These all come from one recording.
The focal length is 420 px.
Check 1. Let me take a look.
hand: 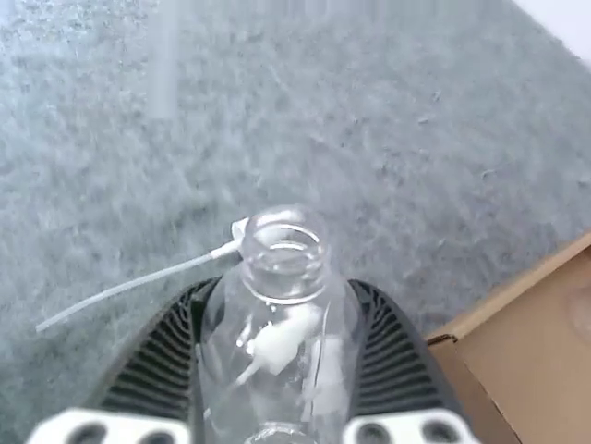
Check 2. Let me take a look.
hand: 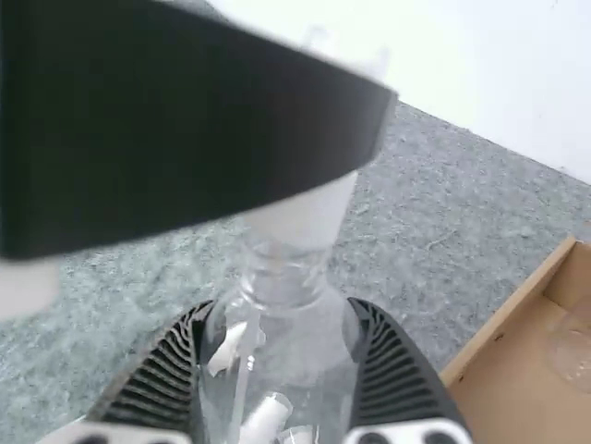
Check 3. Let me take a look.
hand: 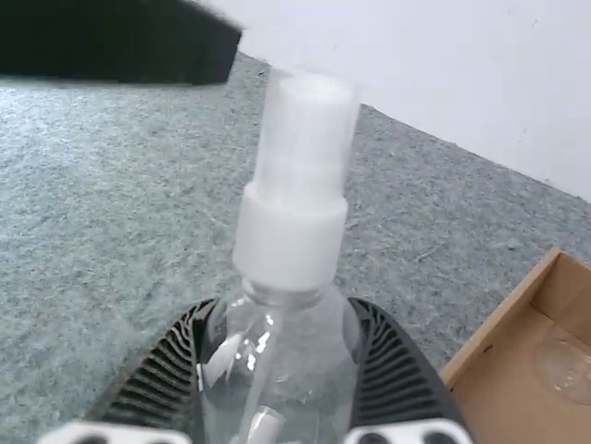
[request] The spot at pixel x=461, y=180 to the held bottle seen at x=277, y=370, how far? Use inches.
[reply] roughly 14.2 inches
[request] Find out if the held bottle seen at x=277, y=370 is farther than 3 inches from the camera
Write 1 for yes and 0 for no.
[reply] 1
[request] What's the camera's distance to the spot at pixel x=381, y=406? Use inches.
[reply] Roughly 3.3 inches.
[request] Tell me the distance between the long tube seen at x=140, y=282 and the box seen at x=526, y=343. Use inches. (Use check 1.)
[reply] About 9.0 inches apart.
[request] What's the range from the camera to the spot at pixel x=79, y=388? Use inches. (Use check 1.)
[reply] It's about 7.9 inches away.
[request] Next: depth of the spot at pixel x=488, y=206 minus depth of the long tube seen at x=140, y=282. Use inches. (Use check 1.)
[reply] Something like 2.9 inches.
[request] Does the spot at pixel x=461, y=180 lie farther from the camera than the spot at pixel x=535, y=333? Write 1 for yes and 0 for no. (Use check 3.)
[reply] 1
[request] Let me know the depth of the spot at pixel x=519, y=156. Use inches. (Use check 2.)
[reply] Around 16.5 inches.
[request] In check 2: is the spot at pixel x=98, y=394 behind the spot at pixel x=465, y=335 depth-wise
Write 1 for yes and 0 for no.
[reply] 0
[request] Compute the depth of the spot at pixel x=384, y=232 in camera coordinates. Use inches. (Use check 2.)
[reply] It's 12.7 inches away.
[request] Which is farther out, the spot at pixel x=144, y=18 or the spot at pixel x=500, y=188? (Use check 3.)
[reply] It's the spot at pixel x=500, y=188.
